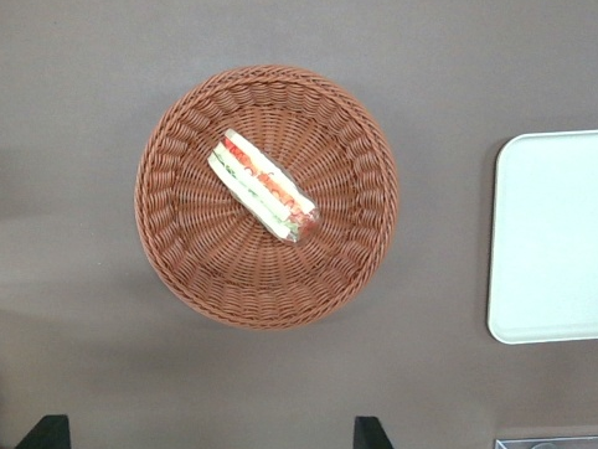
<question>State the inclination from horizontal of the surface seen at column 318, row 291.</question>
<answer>roughly 50 deg</answer>
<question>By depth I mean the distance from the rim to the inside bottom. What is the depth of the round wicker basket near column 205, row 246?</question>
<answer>roughly 4.7 centimeters</answer>
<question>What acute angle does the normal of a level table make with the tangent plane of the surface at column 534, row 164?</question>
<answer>roughly 89 deg</answer>
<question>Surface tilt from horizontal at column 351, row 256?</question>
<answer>roughly 50 deg</answer>
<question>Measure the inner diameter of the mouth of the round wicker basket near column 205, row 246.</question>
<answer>roughly 27.5 centimeters</answer>
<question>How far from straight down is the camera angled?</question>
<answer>roughly 10 deg</answer>
